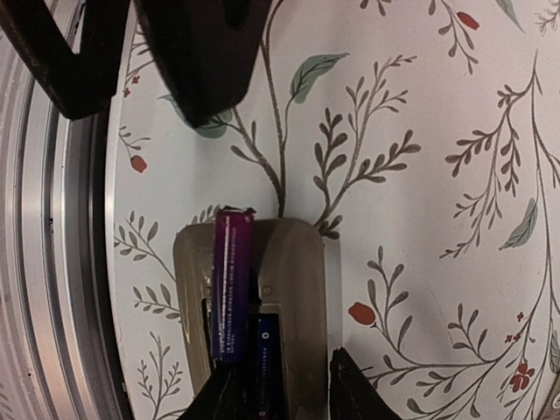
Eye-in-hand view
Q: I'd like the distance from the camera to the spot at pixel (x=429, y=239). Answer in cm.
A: around 9.8 cm
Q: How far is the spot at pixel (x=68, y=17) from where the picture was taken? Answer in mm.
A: around 120 mm
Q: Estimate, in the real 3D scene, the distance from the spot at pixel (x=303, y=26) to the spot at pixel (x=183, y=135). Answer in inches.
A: around 2.5 in
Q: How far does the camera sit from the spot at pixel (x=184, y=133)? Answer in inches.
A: around 4.3 in
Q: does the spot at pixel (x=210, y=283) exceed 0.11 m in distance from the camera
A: no
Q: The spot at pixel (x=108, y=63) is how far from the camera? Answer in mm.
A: around 65 mm
